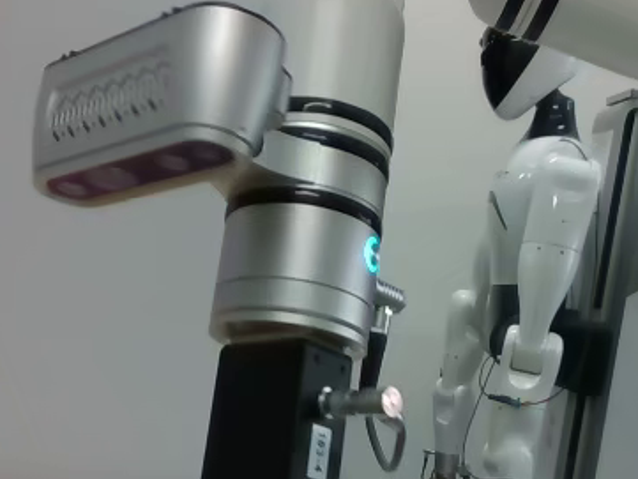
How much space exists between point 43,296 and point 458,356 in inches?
65.94

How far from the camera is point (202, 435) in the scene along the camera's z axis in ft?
2.75

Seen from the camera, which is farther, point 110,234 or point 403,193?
point 403,193

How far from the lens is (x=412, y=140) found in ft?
8.98

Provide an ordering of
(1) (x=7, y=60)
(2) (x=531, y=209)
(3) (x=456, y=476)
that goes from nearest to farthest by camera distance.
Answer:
(1) (x=7, y=60) → (2) (x=531, y=209) → (3) (x=456, y=476)

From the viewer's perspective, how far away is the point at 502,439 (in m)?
1.92

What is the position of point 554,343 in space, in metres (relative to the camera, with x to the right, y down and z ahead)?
(0.415, 0.185, 1.913)

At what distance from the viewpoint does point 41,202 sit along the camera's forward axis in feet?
2.75

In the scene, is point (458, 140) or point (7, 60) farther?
point (458, 140)

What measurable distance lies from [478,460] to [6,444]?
4.172 feet

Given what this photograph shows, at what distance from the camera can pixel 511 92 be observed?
7.078 ft

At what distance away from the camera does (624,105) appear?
6.923 ft

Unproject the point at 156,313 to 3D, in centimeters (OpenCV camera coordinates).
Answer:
(-12.7, 5.8, 83.8)

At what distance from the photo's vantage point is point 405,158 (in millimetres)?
2741

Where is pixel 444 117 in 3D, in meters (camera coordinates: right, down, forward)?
(0.312, -0.303, 2.731)

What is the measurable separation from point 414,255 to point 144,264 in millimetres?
1946

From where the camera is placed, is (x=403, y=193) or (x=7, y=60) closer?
(x=7, y=60)

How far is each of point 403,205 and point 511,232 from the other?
27.85 inches

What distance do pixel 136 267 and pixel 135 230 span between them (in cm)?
2.9

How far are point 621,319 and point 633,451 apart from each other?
25.5cm

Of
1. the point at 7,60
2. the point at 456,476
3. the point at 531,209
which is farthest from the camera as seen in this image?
the point at 456,476

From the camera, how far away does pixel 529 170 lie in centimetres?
202.5

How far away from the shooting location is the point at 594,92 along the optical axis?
272.4 centimetres
